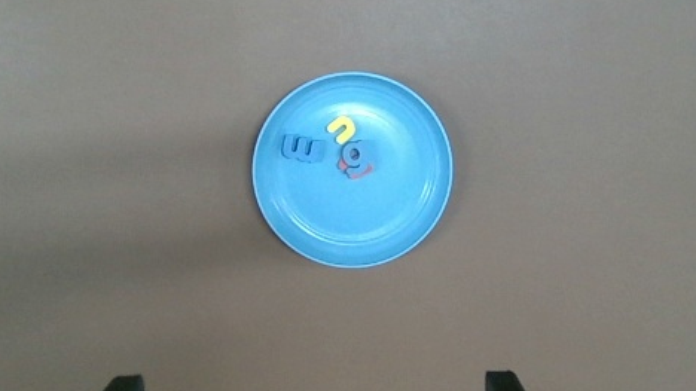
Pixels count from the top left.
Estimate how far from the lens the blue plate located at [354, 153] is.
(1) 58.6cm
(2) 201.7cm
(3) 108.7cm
1

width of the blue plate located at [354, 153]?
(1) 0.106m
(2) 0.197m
2

